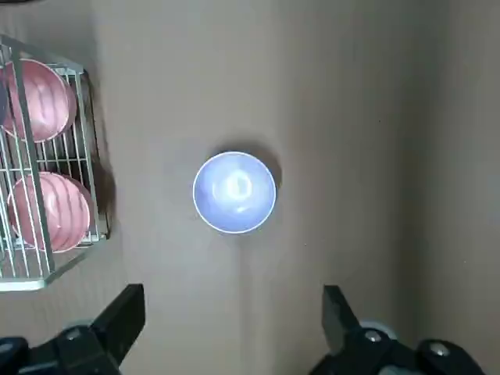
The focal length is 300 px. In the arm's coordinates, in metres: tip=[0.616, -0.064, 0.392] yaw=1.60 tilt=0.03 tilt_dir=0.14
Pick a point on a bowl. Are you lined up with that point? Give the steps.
Bowl: at (233, 187)
Where the gripper would land: (249, 185)
Gap right in the image ≈ -0.029 m
Gap up in the image ≈ -0.003 m
Image right, in the arm's axes = (cos(yaw), sin(yaw)) = (cos(1.60), sin(1.60)) = (-0.029, 1.000)
Image up, in the arm's axes = (-sin(yaw), cos(yaw)) = (-1.000, -0.029)
Move = gap right × image right + gap up × image up = -0.029 × (-0.029, 1.000) + (-0.003) × (-1.000, -0.029) = (0.004, -0.029) m
Target = tip + move = (0.616, -0.064) + (0.004, -0.029) = (0.620, -0.093) m
Length of the move = √(0.004² + (-0.029)²) = 0.029 m
Lined up (within 0.02 m)? 0.029 ≥ 0.02, so no
